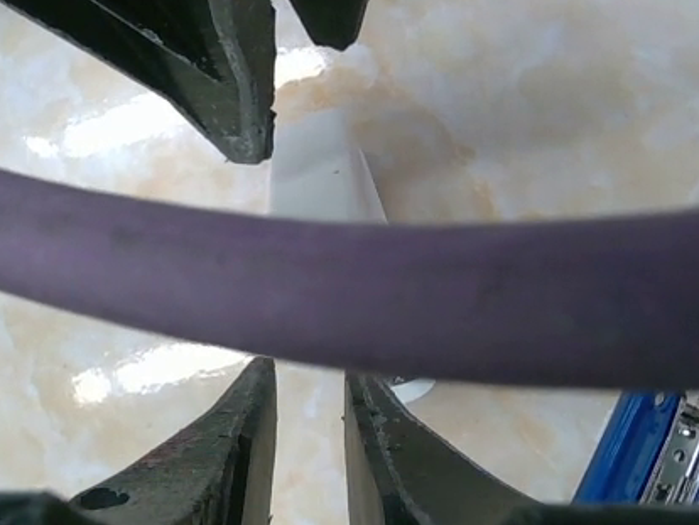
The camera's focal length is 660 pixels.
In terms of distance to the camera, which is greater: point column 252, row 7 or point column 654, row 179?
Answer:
point column 654, row 179
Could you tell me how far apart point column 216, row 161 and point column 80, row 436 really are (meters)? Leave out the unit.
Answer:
0.128
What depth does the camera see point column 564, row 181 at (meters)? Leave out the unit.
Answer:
0.263
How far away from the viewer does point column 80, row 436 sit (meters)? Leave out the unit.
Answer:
0.268
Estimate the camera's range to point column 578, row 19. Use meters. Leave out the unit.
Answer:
0.269
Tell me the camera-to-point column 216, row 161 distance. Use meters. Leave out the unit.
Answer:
0.275
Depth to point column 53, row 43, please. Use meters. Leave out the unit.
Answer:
0.285
